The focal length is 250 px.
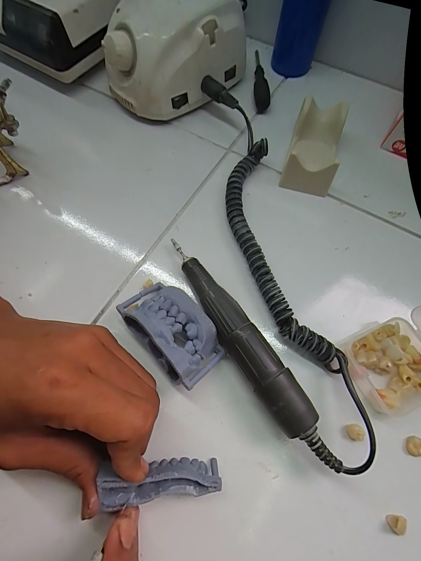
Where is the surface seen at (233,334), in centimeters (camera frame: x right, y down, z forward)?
(1.6, 3.8, 17.9)

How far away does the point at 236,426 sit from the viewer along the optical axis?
0.181m

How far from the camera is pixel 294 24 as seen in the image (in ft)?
0.914

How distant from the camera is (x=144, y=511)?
163 millimetres

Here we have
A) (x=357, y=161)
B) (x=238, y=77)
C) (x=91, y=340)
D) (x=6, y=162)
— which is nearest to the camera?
(x=91, y=340)

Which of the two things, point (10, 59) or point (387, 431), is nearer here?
point (387, 431)

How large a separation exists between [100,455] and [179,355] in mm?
75

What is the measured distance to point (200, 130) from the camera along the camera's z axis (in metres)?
0.282

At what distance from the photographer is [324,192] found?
248 millimetres

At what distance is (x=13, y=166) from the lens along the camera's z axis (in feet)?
0.793

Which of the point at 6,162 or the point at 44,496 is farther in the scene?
the point at 6,162

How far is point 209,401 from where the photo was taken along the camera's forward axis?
0.613 ft

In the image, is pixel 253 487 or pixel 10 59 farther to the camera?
pixel 10 59

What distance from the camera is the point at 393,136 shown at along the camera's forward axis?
25.5 cm

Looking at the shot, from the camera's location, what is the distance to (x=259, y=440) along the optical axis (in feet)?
0.582

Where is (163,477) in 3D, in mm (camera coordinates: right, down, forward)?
(-28, 117, 151)

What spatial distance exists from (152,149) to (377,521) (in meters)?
0.401

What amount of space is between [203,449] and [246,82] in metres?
0.374

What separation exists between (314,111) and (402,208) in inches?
5.05

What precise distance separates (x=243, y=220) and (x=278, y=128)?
0.151 meters

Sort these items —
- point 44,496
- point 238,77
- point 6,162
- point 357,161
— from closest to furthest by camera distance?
1. point 44,496
2. point 6,162
3. point 357,161
4. point 238,77

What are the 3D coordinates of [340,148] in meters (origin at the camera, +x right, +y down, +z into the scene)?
(0.134, -0.136, 0.261)

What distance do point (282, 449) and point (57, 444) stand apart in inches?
5.64
